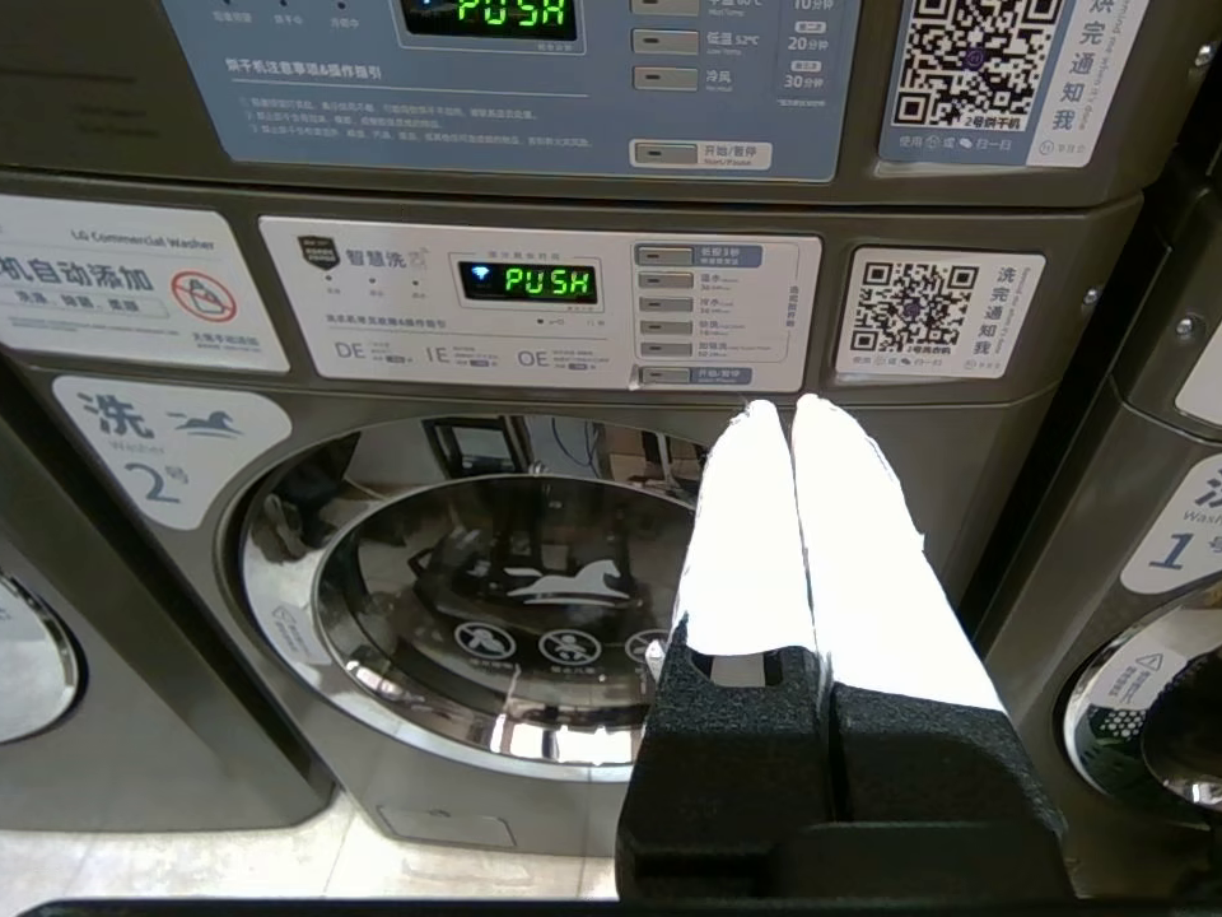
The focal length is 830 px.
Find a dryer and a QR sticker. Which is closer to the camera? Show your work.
Dryer: pixel (91, 721), depth: about 87.7 cm
QR sticker: pixel (979, 42), depth: about 34.9 cm
Depths: 34.9 < 87.7
Closer: QR sticker
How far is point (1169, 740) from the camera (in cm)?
77.5
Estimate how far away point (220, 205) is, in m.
0.40
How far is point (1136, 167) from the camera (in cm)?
40.3
